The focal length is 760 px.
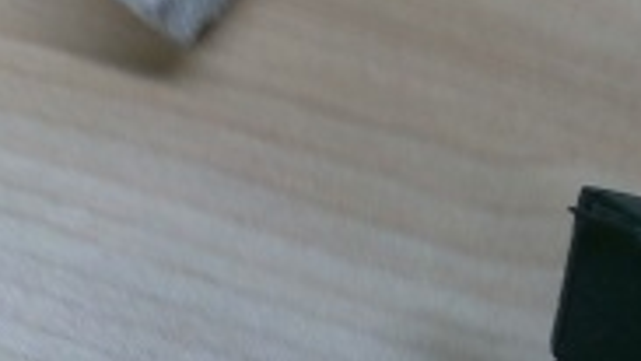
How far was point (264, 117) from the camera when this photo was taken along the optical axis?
138mm

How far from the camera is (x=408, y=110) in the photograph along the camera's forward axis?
143mm

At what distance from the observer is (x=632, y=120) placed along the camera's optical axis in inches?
5.80

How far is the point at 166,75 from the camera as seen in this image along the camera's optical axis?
140mm

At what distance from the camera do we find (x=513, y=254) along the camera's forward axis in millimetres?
132

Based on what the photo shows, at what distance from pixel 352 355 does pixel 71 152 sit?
0.059 metres

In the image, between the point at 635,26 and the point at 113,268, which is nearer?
the point at 113,268

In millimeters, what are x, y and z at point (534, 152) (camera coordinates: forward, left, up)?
(142, -36, 5)

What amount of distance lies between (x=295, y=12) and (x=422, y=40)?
2.4 centimetres

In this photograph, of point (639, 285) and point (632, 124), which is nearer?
point (639, 285)

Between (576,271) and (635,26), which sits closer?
(576,271)

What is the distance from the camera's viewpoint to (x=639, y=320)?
0.086m

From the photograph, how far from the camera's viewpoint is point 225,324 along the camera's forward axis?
12.0 cm

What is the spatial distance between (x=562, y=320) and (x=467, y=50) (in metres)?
0.066

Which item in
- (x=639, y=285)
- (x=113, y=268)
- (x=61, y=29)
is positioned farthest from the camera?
(x=61, y=29)

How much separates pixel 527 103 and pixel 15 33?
97 millimetres

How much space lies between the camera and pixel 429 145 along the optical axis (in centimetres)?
14.0

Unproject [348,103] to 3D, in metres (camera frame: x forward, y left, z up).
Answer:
(0.142, -0.004, 0.014)

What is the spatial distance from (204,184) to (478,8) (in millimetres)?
65

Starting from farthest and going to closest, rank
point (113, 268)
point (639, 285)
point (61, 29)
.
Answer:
point (61, 29), point (113, 268), point (639, 285)

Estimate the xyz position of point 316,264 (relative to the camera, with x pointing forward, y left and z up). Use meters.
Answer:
(0.127, 0.001, -0.014)

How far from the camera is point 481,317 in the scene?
0.126m

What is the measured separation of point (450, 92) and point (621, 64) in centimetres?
3.3
